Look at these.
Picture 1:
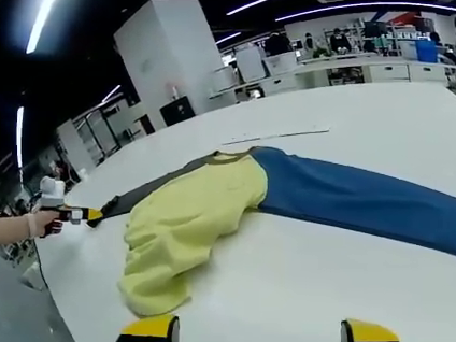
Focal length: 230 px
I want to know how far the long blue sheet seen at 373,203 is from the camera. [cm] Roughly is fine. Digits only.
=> 22
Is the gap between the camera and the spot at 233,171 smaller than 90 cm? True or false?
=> true
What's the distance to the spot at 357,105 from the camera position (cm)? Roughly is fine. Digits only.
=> 56
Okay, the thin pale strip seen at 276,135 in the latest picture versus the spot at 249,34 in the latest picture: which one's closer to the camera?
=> thin pale strip seen at 276,135 in the latest picture
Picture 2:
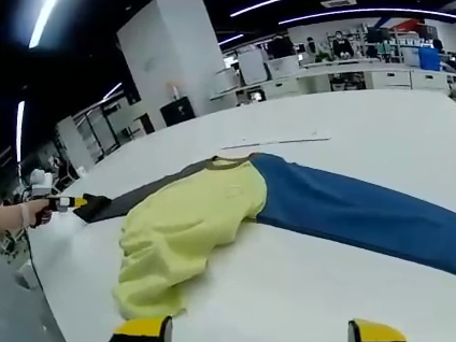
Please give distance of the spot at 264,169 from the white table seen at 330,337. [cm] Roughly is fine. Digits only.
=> 31
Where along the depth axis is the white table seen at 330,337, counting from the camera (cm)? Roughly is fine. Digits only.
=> 13
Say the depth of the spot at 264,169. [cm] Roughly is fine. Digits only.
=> 41
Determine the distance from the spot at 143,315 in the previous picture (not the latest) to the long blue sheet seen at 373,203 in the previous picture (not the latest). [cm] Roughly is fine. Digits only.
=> 30
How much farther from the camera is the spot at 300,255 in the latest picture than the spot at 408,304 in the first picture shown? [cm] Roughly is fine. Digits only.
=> 10
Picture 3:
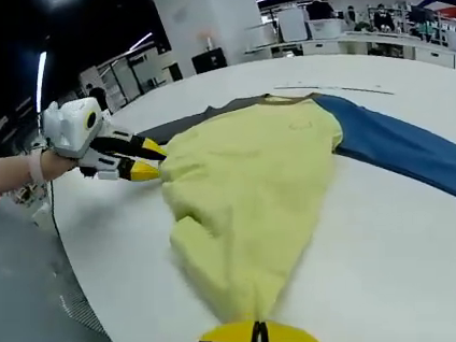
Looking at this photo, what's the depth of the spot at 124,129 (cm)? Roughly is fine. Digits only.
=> 33
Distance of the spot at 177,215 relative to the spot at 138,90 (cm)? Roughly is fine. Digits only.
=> 606
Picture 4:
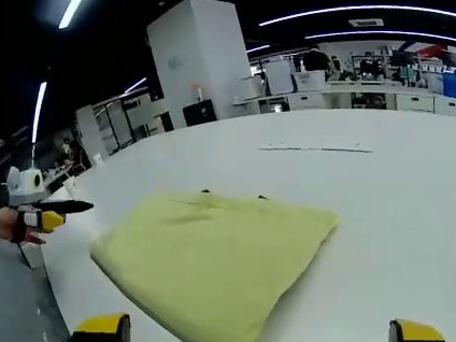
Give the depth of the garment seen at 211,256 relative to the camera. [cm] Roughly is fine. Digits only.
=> 24
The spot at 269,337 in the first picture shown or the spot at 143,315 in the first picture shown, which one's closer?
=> spot at 269,337 in the first picture shown
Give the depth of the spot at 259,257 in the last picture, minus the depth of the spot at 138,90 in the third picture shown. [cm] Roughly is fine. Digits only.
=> -514
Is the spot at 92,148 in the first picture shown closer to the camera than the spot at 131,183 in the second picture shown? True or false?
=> false
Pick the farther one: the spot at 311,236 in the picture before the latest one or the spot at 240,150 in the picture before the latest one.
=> spot at 240,150 in the picture before the latest one
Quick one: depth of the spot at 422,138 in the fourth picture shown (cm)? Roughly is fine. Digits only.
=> 42
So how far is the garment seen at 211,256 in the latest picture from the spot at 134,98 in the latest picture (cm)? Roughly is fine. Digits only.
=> 616
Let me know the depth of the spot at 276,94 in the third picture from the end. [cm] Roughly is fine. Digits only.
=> 233
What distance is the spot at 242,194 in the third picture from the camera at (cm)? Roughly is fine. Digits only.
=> 20
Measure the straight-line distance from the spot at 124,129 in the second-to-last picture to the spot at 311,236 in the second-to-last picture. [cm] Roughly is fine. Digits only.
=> 31
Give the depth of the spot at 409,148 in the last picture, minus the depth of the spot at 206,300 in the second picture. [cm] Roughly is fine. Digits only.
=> 17
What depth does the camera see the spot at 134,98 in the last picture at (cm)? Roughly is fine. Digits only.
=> 549
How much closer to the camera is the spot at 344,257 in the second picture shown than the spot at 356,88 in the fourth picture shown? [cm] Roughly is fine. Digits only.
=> 193
